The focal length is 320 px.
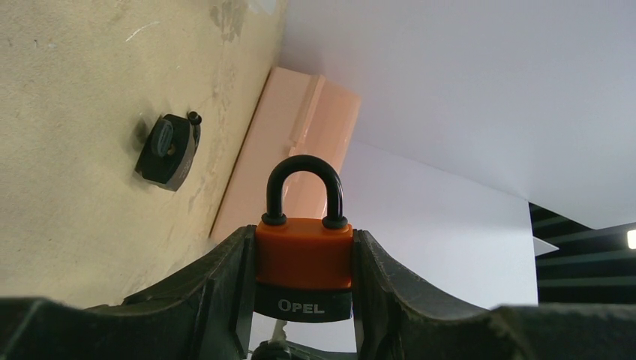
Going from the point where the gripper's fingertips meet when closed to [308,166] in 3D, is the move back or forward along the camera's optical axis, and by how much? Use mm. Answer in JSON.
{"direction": "back", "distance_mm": 18}

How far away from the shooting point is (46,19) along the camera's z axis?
13.1 centimetres

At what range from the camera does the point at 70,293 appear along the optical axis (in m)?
0.217

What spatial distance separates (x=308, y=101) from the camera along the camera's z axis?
2.243 feet

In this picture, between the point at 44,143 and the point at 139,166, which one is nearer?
the point at 44,143

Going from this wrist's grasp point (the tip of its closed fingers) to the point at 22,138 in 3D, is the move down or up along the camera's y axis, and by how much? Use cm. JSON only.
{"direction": "up", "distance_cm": 4.3}

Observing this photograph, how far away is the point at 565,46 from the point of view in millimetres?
585

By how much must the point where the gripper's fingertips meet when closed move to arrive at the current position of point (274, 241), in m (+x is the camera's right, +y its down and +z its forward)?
(-0.012, -0.001, -0.019)

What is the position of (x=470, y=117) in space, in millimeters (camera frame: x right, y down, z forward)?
(369, -164, 803)

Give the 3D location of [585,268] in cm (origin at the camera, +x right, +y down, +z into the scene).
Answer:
(178.2, 58.5, 216.2)

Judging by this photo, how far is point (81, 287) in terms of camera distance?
0.746 ft

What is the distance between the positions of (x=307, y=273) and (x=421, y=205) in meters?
0.904

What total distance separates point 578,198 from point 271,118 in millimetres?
978

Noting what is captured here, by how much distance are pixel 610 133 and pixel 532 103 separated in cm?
20.1

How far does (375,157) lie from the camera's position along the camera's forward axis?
1011 millimetres

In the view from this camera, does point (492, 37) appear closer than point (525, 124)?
Yes

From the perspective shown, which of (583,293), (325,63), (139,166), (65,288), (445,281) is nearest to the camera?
(65,288)

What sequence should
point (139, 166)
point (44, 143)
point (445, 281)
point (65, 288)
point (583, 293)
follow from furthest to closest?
1. point (583, 293)
2. point (445, 281)
3. point (139, 166)
4. point (65, 288)
5. point (44, 143)

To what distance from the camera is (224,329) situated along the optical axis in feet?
0.287

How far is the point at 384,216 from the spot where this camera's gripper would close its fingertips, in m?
0.821

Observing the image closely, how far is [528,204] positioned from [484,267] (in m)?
0.304

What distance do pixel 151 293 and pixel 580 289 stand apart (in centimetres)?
290.5

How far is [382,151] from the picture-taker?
1.025m

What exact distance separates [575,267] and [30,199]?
286.6 cm

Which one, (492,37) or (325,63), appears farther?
(325,63)

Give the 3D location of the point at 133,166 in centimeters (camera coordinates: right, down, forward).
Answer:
(-14.4, -1.2, 24.3)

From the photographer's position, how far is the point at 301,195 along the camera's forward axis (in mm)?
666
